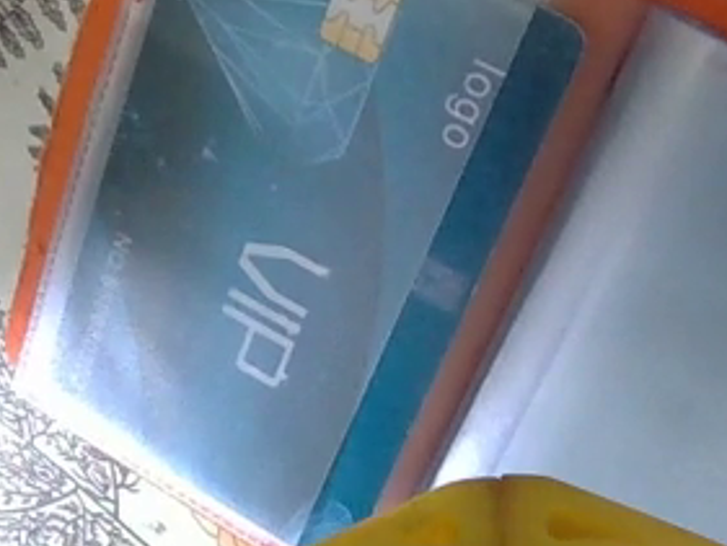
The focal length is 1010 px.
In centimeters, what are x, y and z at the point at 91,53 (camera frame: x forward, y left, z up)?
(14.4, 3.8, 3.1)

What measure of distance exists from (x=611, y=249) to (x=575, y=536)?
49 millimetres

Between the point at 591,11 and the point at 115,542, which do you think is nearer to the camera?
the point at 591,11

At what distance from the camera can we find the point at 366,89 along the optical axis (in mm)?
125

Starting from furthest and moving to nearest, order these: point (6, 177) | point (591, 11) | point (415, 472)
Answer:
1. point (6, 177)
2. point (415, 472)
3. point (591, 11)

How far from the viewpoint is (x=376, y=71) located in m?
0.123

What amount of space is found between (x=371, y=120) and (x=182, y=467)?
2.41 inches

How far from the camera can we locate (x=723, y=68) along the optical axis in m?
0.111

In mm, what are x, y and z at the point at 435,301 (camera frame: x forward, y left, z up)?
(131, -9, -4)

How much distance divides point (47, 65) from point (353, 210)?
0.063 m

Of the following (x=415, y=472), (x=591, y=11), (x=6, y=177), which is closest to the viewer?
(x=591, y=11)

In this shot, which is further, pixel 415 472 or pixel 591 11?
pixel 415 472

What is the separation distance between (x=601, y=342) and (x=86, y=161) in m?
0.076

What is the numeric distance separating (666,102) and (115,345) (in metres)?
0.086

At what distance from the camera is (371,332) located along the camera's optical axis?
13.5cm

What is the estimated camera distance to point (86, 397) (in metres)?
0.160

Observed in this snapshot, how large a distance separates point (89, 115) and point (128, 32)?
0.014m

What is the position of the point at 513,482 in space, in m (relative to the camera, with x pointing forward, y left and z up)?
(0.089, -0.013, -0.018)

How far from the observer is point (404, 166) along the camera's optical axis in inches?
4.95

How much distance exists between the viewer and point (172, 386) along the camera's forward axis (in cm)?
15.2

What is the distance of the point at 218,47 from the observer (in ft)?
0.430

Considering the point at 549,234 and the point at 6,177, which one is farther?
the point at 6,177

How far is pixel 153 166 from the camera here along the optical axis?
5.56 inches
